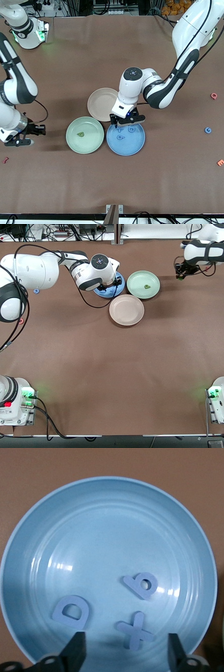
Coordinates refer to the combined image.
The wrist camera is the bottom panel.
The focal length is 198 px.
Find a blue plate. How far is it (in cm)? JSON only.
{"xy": [30, 545], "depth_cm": 18.2}
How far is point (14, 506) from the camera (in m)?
0.20
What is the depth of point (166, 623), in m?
0.20
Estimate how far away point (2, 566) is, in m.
0.17
